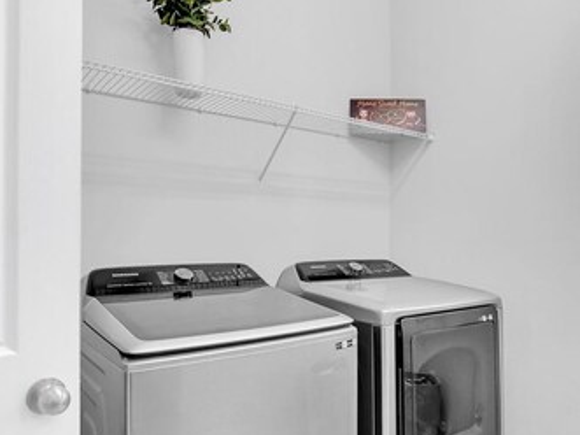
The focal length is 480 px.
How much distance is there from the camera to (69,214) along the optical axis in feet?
3.11

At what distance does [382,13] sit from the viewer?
2.68m

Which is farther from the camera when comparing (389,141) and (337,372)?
(389,141)

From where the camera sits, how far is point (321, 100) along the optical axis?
7.93 ft

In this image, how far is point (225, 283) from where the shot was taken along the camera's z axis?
180 centimetres

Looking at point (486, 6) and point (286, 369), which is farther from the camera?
point (486, 6)

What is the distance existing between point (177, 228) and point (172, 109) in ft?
1.56

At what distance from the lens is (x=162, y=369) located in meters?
1.10

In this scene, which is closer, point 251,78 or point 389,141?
point 251,78

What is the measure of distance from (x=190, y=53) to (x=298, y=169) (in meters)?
0.75

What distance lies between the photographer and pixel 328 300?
5.75 feet

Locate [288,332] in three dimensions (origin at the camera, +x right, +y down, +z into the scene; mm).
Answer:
(0, 319, 1311)

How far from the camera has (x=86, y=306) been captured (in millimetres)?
1436

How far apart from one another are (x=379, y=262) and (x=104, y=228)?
1.29m

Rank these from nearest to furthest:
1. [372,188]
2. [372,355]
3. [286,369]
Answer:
[286,369] < [372,355] < [372,188]

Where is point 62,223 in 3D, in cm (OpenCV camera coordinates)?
(-42, 1, 94)

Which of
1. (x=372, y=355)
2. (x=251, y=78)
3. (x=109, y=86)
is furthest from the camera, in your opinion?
(x=251, y=78)

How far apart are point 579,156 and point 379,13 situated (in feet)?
4.52

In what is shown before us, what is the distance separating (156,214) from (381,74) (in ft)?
4.86

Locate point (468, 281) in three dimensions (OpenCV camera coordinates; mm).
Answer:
(857, 307, 2202)

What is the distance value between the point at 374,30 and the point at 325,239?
3.90 feet

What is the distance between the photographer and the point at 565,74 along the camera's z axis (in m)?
1.89

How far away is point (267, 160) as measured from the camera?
222 centimetres
